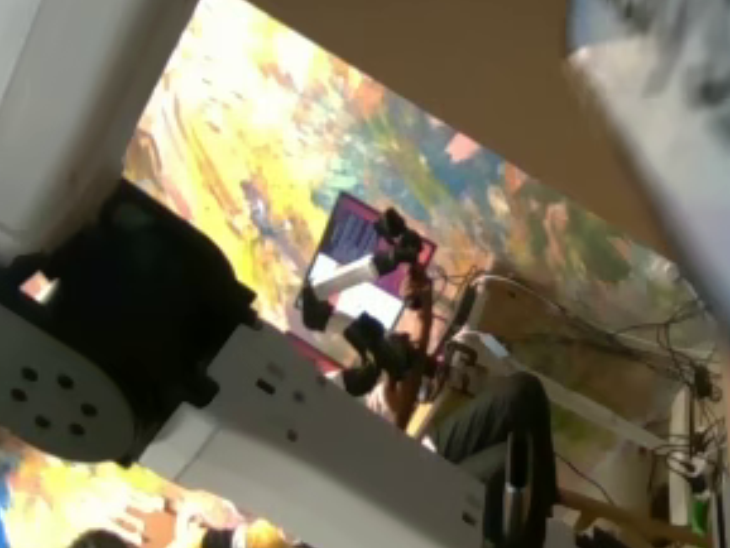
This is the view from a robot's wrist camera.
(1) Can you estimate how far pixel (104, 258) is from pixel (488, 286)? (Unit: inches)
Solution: About 89.9in.
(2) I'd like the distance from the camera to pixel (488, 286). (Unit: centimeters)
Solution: It's 257.0cm away.
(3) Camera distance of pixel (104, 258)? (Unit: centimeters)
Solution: Pixel (104, 258) sits about 34.0cm away.
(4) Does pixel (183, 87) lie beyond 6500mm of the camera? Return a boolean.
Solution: false
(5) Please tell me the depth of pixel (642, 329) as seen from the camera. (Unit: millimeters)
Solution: Roughly 2617mm from the viewpoint.
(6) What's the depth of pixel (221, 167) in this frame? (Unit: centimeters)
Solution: It's 286.4cm away.
